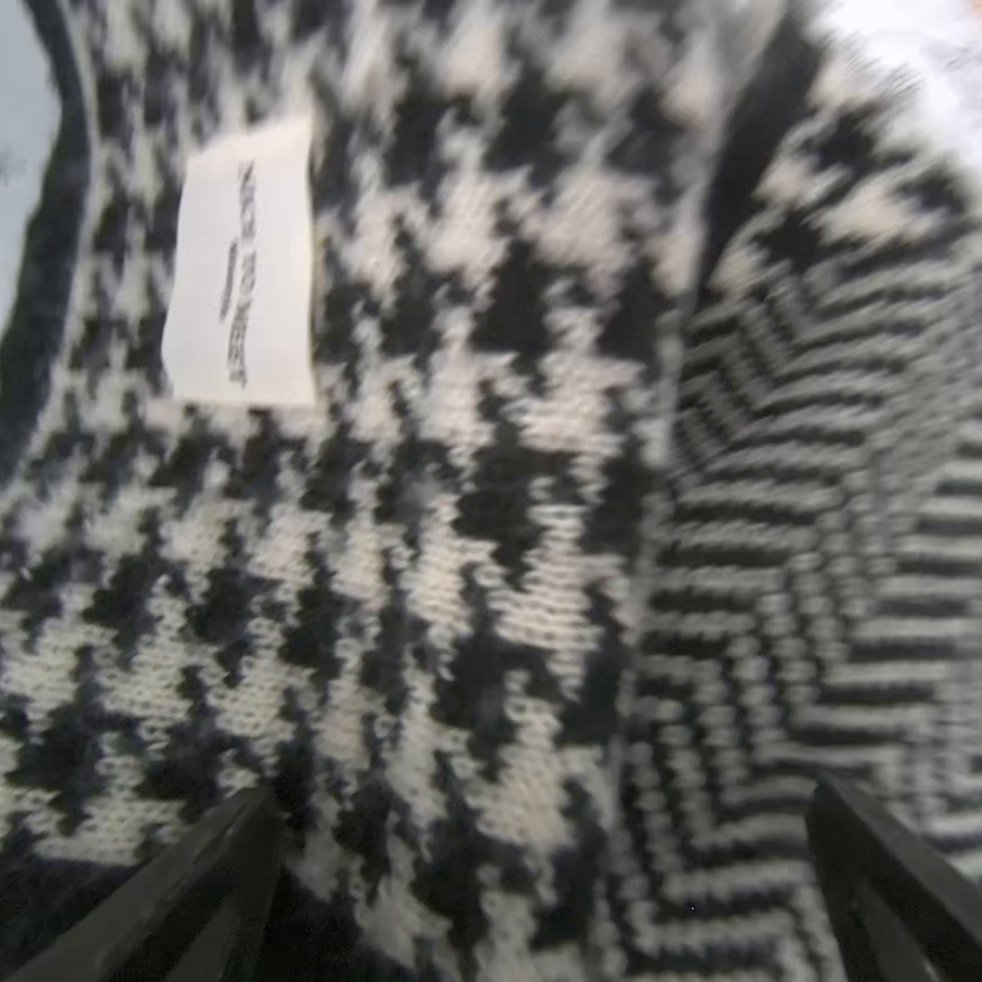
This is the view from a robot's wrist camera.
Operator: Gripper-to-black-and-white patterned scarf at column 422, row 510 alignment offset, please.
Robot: 0.017 meters to the left, 0.048 meters up
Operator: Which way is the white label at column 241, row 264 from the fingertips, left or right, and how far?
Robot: 0.057 meters to the left
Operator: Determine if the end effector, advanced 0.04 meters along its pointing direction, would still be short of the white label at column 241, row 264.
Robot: yes
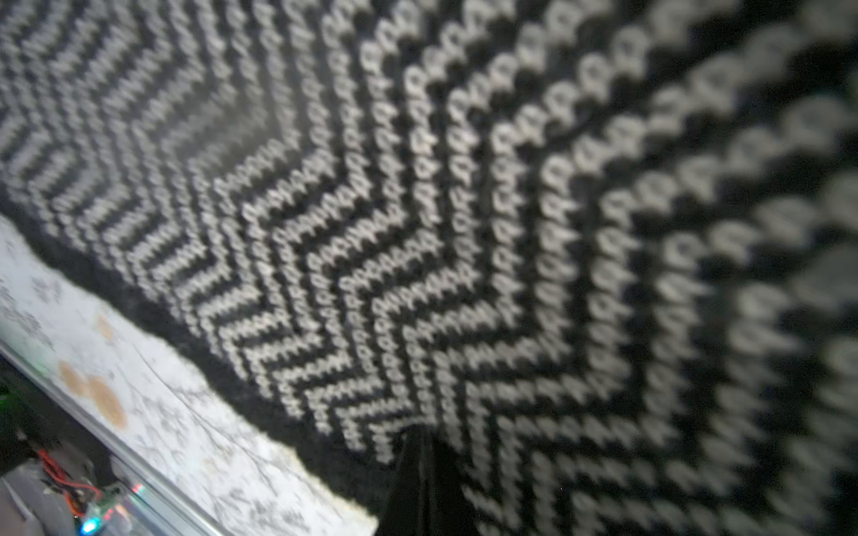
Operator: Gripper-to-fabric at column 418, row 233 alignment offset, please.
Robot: 0.002 meters to the left, 0.063 meters up
